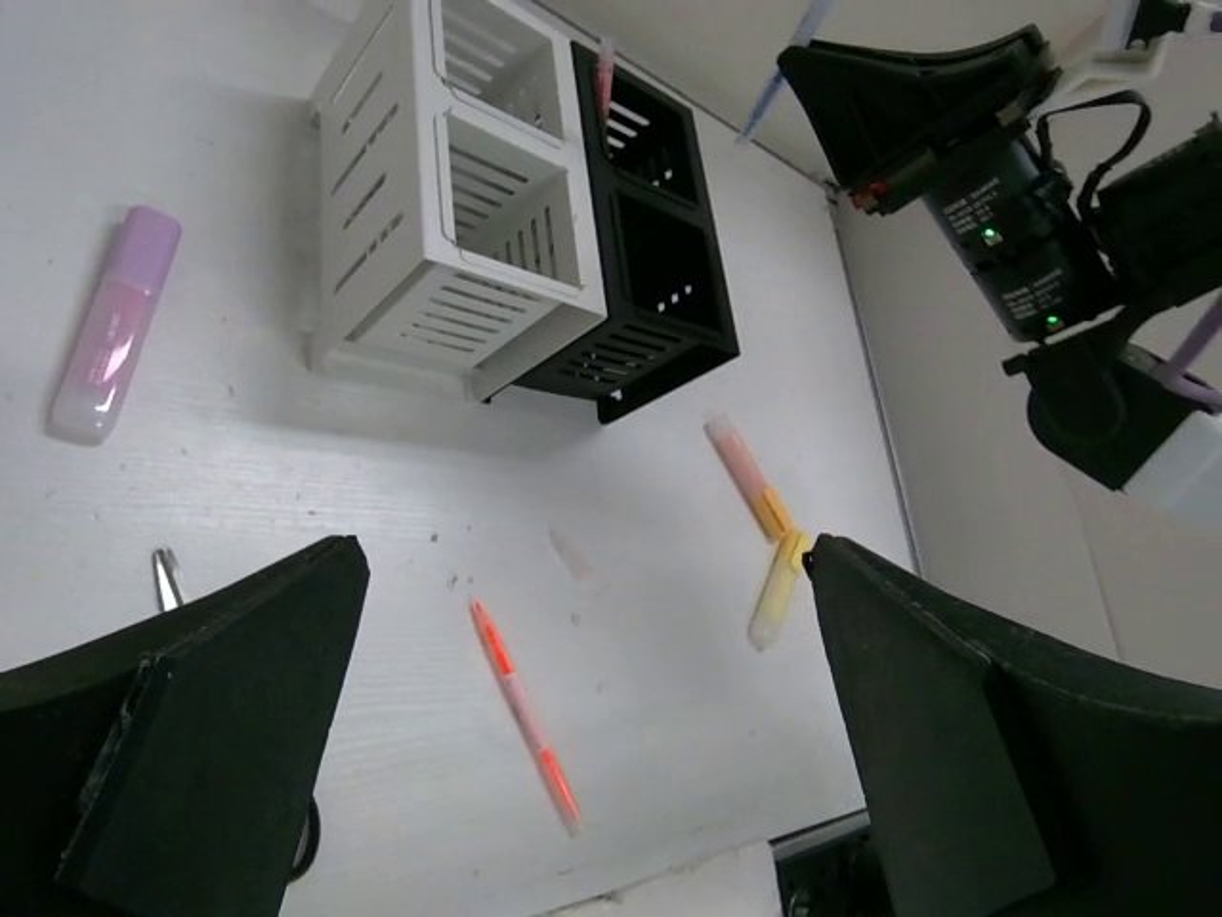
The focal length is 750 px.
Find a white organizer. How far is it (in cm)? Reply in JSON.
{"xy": [461, 256], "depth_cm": 33.4}
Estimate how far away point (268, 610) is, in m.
0.109
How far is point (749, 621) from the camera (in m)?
0.591
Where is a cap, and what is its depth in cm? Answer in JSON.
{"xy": [149, 234], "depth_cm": 35.8}
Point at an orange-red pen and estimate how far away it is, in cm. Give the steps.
Pixel: (503, 663)
Opposite edges: (473, 602), (577, 829)
Size in the image = sqrt((577 - 473)^2 + (829 - 602)^2) = 250 px
Actual size: about 14.5 cm
Distance from the camera = focal length * actual size / size in the image = 750 * 14.5 / 250 = 43.5 cm
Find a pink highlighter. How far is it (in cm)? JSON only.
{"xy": [111, 335], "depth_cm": 33.7}
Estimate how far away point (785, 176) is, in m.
0.885
